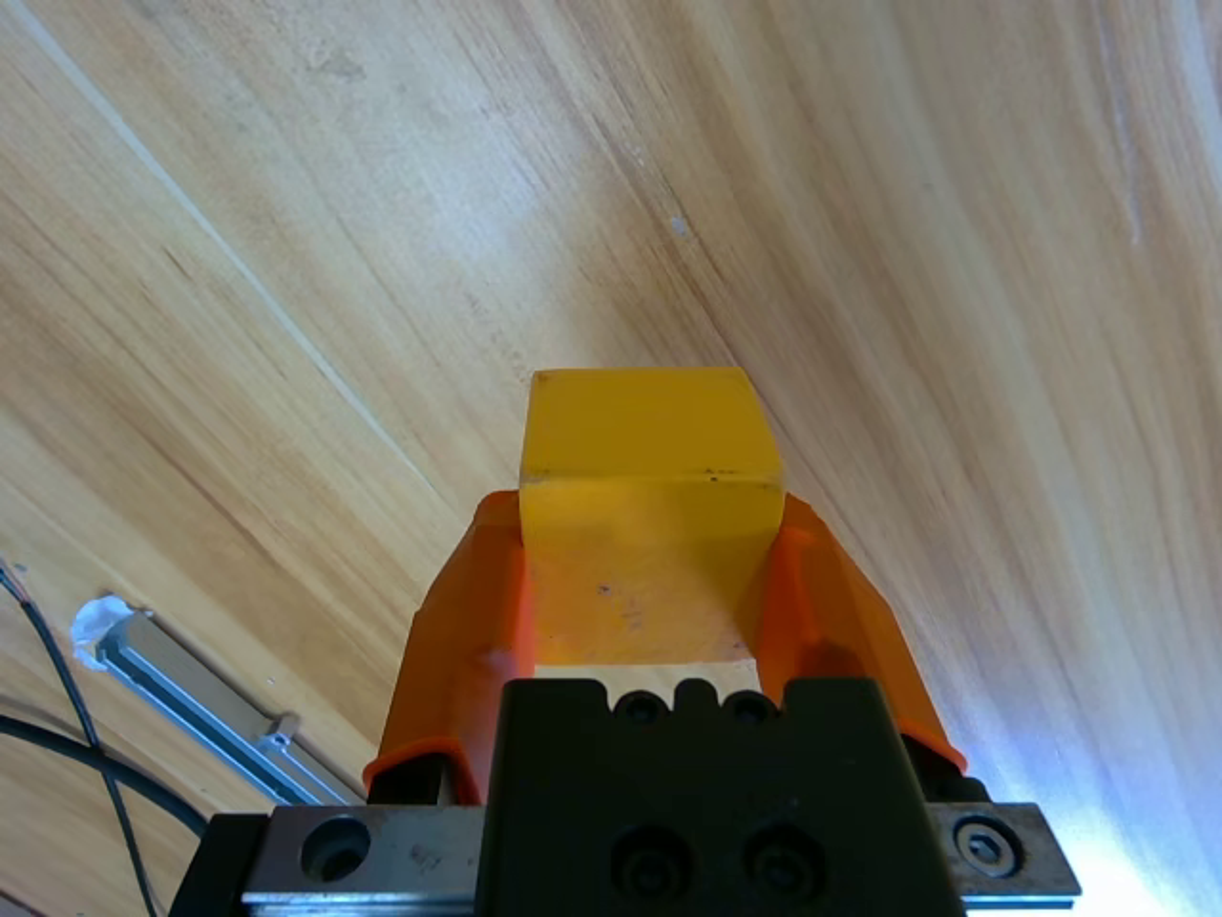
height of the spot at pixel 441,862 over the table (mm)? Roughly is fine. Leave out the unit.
146
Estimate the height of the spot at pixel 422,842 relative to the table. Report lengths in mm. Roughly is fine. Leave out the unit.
144
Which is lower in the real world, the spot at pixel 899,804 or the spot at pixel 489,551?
spot at pixel 489,551
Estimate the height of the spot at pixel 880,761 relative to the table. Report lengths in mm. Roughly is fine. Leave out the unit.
141
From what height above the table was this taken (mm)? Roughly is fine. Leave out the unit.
190
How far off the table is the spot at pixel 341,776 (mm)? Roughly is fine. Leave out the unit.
0
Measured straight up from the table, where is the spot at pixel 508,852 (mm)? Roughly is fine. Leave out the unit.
151
